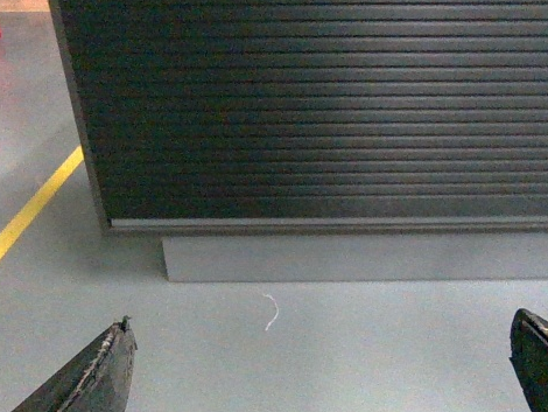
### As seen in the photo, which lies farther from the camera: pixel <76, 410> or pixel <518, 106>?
Pixel <518, 106>.

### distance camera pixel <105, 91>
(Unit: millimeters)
Roughly 751 mm.

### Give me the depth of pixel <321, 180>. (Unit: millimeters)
Roughly 817 mm.

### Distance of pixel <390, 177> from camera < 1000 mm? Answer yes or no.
Yes.

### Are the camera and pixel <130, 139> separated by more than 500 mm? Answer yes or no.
Yes.

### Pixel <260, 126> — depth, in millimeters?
Roughly 771 mm.

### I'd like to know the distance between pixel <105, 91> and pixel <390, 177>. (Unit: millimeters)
Roughly 492 mm.

